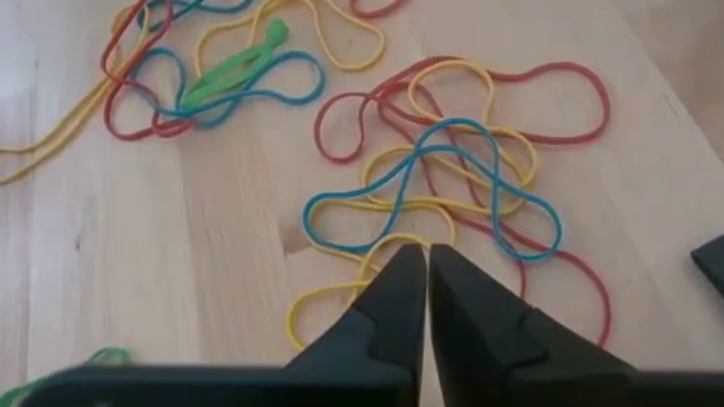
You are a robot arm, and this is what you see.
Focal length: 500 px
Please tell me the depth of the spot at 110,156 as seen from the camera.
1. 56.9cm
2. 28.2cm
2
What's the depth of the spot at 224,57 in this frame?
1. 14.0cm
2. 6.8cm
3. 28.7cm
3
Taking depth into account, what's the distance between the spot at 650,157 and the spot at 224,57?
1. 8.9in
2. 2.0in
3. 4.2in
1
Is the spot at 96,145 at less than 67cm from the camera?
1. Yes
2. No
1
